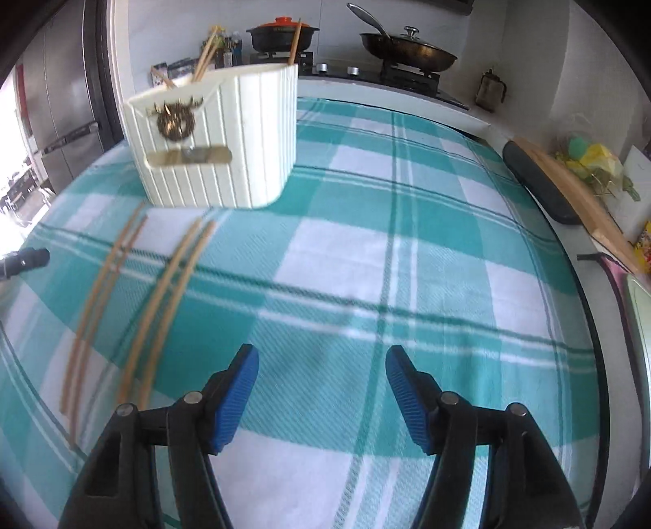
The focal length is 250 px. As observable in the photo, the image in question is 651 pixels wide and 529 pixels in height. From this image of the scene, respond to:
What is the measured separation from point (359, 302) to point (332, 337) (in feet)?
0.106

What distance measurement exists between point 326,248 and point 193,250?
110 millimetres

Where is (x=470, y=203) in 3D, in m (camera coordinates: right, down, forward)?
(0.186, -0.097, 0.260)

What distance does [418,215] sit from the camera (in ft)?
0.762

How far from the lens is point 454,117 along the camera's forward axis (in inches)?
17.15

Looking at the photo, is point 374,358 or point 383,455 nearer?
point 383,455

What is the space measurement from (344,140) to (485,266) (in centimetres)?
26.5

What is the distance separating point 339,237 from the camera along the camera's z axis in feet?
0.673

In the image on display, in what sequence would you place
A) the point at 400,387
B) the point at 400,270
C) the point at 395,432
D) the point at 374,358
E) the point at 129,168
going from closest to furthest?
the point at 400,387
the point at 395,432
the point at 374,358
the point at 400,270
the point at 129,168

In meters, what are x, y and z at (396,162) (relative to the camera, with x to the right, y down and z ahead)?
(0.104, -0.163, 0.303)

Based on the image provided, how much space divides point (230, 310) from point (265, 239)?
0.069 m

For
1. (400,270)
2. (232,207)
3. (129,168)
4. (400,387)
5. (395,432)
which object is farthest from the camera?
(129,168)

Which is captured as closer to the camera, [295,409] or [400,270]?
[295,409]

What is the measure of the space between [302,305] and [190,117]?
0.550 feet

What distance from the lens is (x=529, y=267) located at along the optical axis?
20.4 cm

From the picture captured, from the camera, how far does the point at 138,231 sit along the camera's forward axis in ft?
0.653

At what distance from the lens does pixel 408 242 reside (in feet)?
0.680

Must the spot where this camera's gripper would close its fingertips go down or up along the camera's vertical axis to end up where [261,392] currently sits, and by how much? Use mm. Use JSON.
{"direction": "down", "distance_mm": 26}

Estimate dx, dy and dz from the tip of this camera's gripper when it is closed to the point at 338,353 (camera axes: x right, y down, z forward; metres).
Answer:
(0.009, 0.007, 0.017)

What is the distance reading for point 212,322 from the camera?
153mm

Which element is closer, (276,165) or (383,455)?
(383,455)

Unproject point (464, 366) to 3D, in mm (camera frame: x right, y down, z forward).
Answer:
(96, 57, 142)

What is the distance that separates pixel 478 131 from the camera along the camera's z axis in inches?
17.29

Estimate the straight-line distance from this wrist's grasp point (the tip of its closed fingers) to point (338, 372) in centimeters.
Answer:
2.2

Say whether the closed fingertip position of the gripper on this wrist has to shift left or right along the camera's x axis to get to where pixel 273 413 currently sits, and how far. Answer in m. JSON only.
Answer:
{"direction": "left", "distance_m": 0.027}

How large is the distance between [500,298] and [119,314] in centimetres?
31.4

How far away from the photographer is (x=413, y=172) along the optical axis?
0.948ft
